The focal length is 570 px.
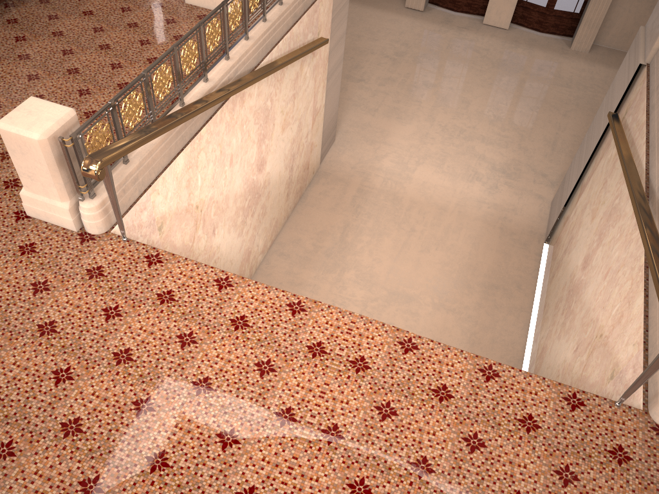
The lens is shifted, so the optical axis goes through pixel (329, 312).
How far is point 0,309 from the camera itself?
381cm

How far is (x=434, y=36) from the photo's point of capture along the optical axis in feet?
42.4

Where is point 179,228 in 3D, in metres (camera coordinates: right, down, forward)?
(-1.43, -0.80, 5.41)

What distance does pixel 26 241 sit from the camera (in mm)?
4196

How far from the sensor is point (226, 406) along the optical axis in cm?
350

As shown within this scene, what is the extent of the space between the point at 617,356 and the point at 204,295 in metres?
3.23

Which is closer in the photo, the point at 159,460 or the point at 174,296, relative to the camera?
the point at 159,460

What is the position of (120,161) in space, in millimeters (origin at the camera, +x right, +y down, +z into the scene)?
(-1606, -1158, 4347)

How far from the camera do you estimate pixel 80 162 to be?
3908mm

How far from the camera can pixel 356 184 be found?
952cm

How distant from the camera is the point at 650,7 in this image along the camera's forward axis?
1244 centimetres

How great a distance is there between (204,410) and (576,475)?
228 centimetres

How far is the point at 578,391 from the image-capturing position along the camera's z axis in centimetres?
377

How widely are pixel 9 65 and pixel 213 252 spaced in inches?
105

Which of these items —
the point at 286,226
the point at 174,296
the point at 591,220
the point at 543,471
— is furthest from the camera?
the point at 286,226

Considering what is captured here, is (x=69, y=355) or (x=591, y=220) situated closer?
(x=69, y=355)

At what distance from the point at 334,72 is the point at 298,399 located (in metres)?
6.76

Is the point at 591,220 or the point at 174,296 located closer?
the point at 174,296

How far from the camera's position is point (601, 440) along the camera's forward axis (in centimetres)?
356

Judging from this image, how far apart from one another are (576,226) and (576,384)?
3002 millimetres

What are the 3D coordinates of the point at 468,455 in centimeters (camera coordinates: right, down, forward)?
(84, 87, 343)

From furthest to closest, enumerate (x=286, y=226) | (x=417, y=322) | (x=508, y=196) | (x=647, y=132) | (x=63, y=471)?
1. (x=508, y=196)
2. (x=286, y=226)
3. (x=417, y=322)
4. (x=647, y=132)
5. (x=63, y=471)

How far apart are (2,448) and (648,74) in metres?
7.31
